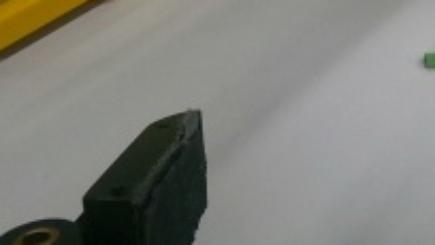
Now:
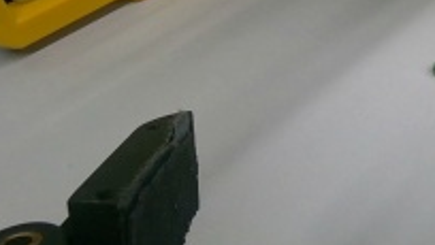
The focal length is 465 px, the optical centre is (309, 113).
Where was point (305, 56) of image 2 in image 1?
[290, 51]
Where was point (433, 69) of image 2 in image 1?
[424, 61]
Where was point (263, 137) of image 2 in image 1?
[247, 138]
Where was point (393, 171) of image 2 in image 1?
[383, 170]
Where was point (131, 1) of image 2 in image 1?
out of view
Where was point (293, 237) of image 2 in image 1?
[279, 243]
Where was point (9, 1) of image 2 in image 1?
out of view
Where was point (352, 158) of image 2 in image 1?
[341, 158]
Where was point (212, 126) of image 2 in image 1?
hidden
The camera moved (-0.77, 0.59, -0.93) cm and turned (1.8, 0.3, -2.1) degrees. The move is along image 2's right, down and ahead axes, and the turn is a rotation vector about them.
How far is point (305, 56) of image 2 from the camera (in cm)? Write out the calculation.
Same point in image 1: (290, 51)
Lens distortion: small
Corrected for the turn = (290, 51) rotated by (-1.8, -0.3, 2.1) degrees = (290, 65)
Shift in x = 290 − 305 = -15 px
Pixels from centre = 290 − 309 = -19 px
Depth = (focal length × move right − pixels from centre × move ahead) ÷ shift = (465 × (-0.77) − (-19) × (-0.93)) ÷ (-15) = (-358.05 − 17.67) ÷ (-15) = -375.72 ÷ (-15) = 25.0 cm
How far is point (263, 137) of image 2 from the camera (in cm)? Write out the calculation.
Same point in image 1: (247, 138)
Lens distortion: small
Corrected for the turn = (247, 138) rotated by (-1.8, -0.3, 2.1) degrees = (243, 150)
Shift in x = 243 − 263 = -20 px
Pixels from centre = 243 − 309 = -66 px
Depth = (focal length × move right − pixels from centre × move ahead) ÷ shift = (465 × (-0.77) − (-66) × (-0.93)) ÷ (-20) = (-358.05 − 61.38) ÷ (-20) = -419.43 ÷ (-20) = 21.0 cm
